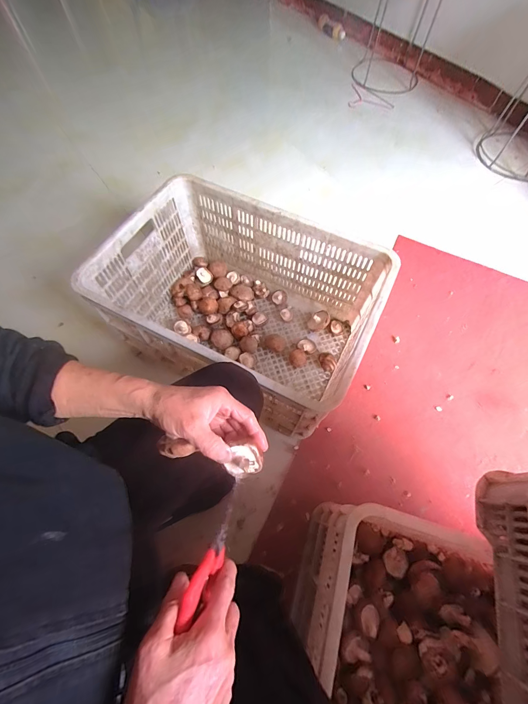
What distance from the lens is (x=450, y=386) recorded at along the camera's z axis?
84.3cm

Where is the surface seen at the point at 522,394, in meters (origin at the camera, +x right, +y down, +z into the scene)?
(0.707, 0.115, 0.823)

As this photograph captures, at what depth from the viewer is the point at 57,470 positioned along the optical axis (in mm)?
271

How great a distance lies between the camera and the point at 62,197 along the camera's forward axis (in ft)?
4.202

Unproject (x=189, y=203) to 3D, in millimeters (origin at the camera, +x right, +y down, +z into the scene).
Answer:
(-203, -402, 815)

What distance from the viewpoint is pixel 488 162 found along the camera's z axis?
4.094 ft

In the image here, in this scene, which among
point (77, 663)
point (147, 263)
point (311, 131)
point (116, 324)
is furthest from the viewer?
point (311, 131)

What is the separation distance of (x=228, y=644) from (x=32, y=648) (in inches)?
6.10

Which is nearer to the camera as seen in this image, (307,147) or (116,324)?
(116,324)

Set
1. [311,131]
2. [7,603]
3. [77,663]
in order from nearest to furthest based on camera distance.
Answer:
[7,603] → [77,663] → [311,131]

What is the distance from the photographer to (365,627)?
1.689 feet

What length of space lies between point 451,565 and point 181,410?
0.581 meters

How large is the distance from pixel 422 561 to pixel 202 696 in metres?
0.518

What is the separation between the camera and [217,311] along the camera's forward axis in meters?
0.899

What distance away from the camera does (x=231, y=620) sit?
0.288 meters

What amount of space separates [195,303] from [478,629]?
90.7cm

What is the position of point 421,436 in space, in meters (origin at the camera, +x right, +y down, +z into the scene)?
(0.404, 0.217, 0.772)

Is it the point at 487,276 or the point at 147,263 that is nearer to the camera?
the point at 147,263

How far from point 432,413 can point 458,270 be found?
20.75 inches

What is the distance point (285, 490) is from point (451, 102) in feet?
5.765

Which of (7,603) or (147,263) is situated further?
(147,263)

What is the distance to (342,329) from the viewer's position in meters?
0.900

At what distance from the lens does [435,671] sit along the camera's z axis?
1.540ft
